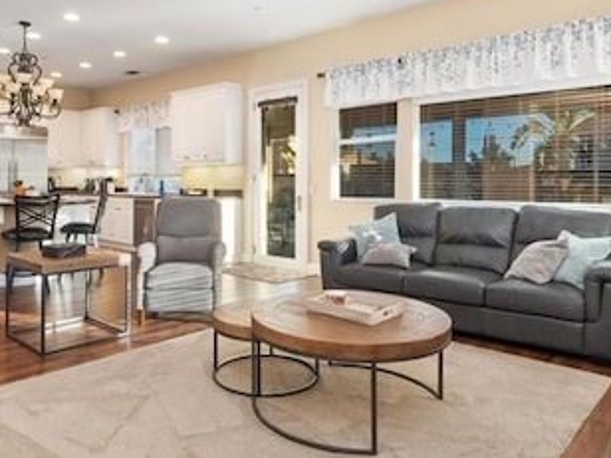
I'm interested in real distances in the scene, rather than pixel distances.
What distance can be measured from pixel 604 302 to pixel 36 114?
5854 mm

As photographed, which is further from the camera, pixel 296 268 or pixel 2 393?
pixel 296 268

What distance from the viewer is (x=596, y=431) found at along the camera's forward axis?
266 centimetres

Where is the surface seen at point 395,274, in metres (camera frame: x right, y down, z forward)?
(0.68, 0.34, 4.33)

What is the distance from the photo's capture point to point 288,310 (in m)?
2.93

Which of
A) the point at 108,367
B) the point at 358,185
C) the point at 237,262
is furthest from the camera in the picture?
the point at 237,262

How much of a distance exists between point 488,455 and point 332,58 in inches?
188

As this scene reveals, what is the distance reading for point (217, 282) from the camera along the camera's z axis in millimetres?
4550

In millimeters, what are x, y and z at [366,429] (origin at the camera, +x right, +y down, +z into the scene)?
(260, 881, 2560)

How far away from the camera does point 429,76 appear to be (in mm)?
5285

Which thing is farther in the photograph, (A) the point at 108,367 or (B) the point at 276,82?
(B) the point at 276,82

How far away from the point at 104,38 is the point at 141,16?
1.11 m

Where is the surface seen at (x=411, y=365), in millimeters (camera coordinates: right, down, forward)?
(618, 800, 3404)

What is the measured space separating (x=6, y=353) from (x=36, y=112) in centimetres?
368

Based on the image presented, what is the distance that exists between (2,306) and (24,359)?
161cm

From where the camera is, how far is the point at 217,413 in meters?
2.66

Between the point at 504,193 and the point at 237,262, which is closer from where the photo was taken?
the point at 504,193

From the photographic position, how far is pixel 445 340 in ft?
8.45

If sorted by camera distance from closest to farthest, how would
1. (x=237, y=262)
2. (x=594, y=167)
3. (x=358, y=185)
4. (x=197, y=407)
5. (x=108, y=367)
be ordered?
(x=197, y=407) → (x=108, y=367) → (x=594, y=167) → (x=358, y=185) → (x=237, y=262)

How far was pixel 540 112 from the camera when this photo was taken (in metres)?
4.86

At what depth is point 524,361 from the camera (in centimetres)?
354

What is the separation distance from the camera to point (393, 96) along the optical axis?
18.3ft

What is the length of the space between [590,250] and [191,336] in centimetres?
277
